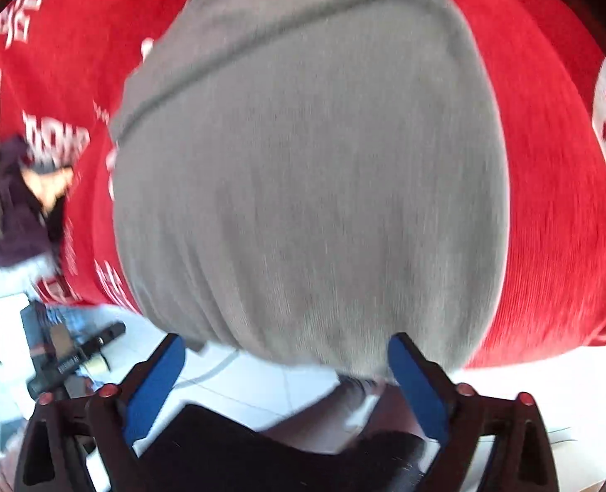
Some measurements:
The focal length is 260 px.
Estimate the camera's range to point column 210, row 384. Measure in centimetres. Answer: 110.1 cm
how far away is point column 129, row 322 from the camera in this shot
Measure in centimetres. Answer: 142.2 cm
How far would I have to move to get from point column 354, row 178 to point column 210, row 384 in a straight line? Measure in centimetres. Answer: 131.7 cm
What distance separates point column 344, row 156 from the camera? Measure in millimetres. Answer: 120 mm
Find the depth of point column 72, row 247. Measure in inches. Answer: 22.7 in
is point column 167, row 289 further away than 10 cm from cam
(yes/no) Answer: yes
